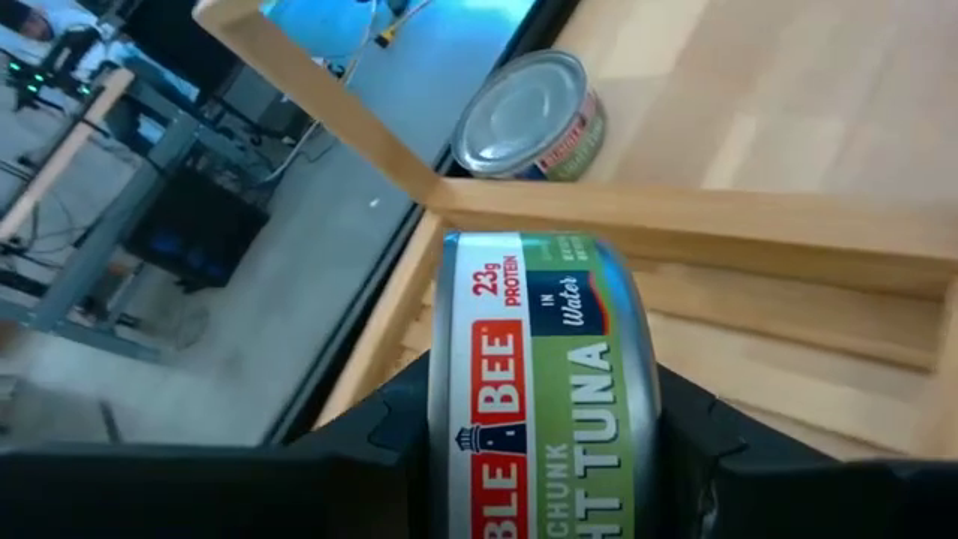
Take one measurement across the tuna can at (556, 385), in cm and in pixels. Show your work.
Actual span: about 3.5 cm
Opposite edges: (427, 385), (657, 385)
Span in the image = 657 - 427 = 230 px
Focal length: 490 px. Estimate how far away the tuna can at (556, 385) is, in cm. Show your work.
Depth = focal length * actual span / span in the image = 490 * 3.5 / 230 = 7.5 cm
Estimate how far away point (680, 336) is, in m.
0.186
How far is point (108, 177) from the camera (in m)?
2.291
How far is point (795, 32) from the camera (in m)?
0.220
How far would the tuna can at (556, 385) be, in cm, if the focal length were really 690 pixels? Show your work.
Depth = focal length * actual span / span in the image = 690 * 3.5 / 230 = 10.5 cm
